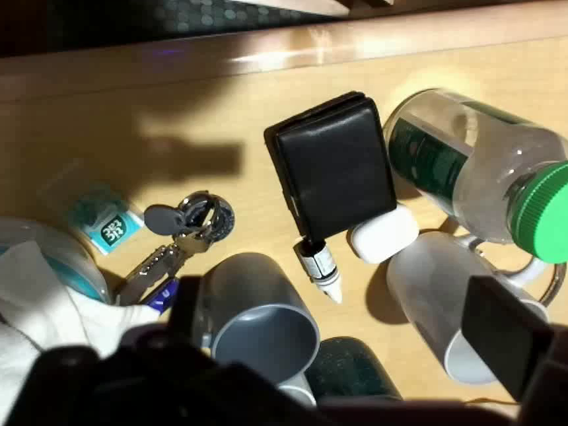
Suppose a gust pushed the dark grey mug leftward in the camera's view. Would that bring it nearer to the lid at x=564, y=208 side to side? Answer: no
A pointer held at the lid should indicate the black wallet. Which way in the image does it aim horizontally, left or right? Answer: left
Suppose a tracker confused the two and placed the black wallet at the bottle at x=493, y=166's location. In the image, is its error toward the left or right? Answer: right
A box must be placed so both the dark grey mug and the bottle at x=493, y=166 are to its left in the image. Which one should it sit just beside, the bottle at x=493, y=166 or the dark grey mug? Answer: the bottle
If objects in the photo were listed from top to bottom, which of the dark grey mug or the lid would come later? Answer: the dark grey mug
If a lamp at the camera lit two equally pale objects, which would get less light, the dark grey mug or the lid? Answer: the dark grey mug
